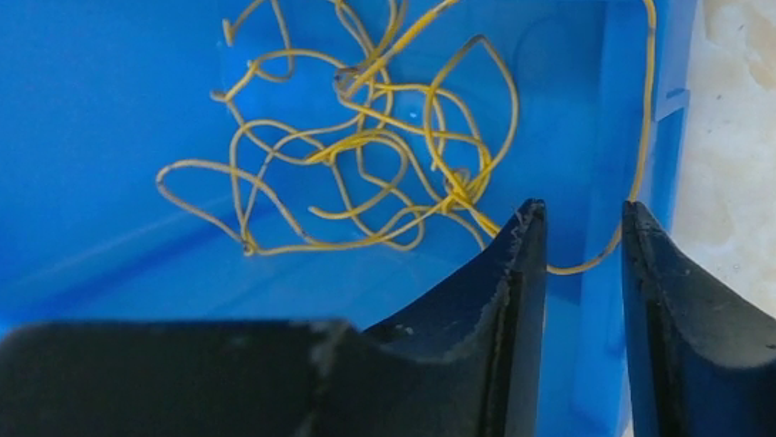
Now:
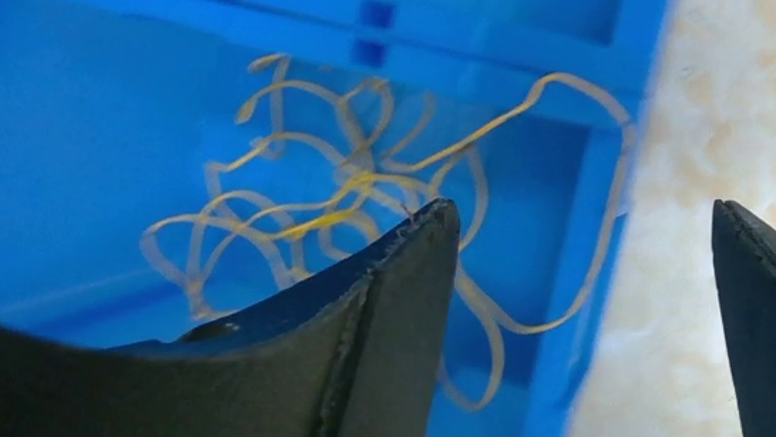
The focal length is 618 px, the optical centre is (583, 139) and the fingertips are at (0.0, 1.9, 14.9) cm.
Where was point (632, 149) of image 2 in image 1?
[660, 24]
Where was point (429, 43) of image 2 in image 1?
out of view
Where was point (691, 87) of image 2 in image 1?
out of view
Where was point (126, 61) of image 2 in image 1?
out of view
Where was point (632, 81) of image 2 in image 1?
out of view
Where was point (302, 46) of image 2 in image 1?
out of view
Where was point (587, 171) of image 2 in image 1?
[609, 59]
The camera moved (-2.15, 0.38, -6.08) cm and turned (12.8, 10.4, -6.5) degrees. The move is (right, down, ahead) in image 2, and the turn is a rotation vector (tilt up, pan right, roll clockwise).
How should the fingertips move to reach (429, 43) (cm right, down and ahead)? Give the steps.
In image 1: out of view, so can't triangulate
Depth by eye ~ 15.9 cm
Right of the camera = (x - centre x) * depth / focal length = (429 - 583) * 15.9 / 618 = -4.0 cm
Down from the camera = (y - centre y) * depth / focal length = (43 - 139) * 15.9 / 618 = -2.5 cm
From the fingertips = (right, down, depth) - fingertips = (-4.0, -2.5, 15.9) - (0.0, 1.9, 14.9) = (-4.0, -4.4, 1.0) cm
Between the fingers? no
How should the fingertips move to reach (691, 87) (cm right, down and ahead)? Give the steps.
In image 1: out of view, so can't triangulate
Depth by eye ~ 25.3 cm
Right of the camera = (x - centre x) * depth / focal length = (691 - 583) * 25.3 / 618 = 4.4 cm
Down from the camera = (y - centre y) * depth / focal length = (87 - 139) * 25.3 / 618 = -2.1 cm
From the fingertips = (right, down, depth) - fingertips = (4.4, -2.1, 25.3) - (0.0, 1.9, 14.9) = (4.4, -4.0, 10.4) cm
Between the fingers? no
